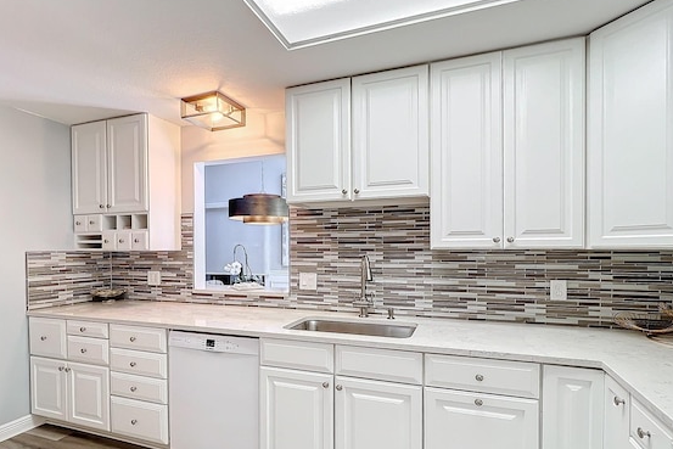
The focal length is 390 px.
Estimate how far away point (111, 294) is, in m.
3.184
